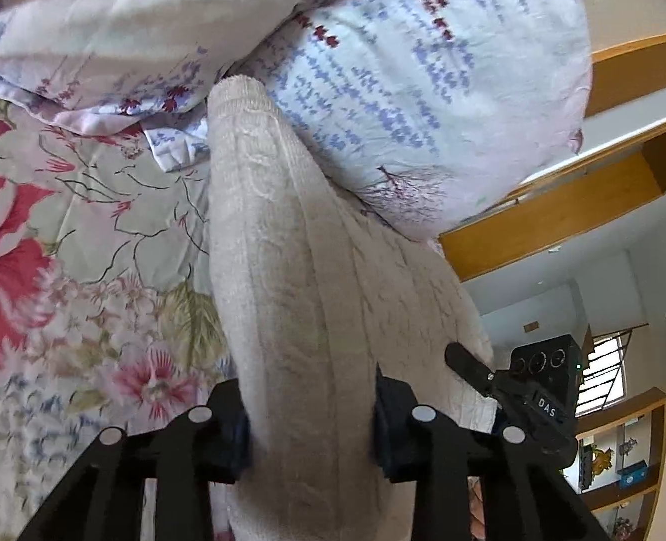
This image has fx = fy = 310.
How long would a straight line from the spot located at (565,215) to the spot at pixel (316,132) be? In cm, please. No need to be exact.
165 centimetres.
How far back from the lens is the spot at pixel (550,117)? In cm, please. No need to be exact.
26 centimetres.
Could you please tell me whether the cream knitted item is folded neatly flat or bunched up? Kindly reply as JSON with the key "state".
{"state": "bunched up"}
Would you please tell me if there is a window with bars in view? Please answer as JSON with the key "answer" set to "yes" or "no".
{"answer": "yes"}
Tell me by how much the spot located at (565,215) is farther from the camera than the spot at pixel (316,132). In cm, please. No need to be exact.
106 centimetres.
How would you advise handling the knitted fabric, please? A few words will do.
Grip gently, avoid snagging the knit.
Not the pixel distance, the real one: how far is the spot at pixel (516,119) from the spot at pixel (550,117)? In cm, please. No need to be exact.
7 centimetres.
